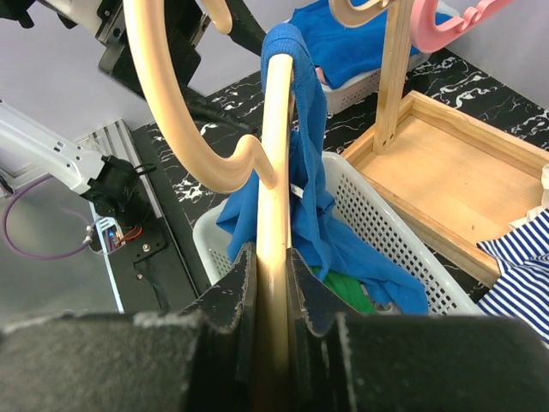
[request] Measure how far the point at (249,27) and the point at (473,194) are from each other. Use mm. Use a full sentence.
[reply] Taking depth into account, the point at (249,27) and the point at (473,194) are 492 millimetres apart.
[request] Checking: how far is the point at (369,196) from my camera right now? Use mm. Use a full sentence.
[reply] Relative to the camera, the point at (369,196) sits at a depth of 490 millimetres.
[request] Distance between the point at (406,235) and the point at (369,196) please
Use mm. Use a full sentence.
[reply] The direct distance between the point at (406,235) and the point at (369,196) works out to 78 millimetres.
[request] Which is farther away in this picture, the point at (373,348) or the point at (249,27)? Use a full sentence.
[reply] When the point at (373,348) and the point at (249,27) are compared by camera distance, the farther is the point at (249,27).
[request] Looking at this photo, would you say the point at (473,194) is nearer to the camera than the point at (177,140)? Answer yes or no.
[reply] No
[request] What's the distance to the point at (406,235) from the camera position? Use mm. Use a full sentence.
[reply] From the lens, the point at (406,235) is about 447 millimetres away.
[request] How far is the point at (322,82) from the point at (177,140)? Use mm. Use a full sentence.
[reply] The point at (322,82) and the point at (177,140) sit about 606 millimetres from each other.
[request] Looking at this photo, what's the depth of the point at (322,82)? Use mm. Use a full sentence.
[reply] The camera is separated from the point at (322,82) by 630 millimetres.
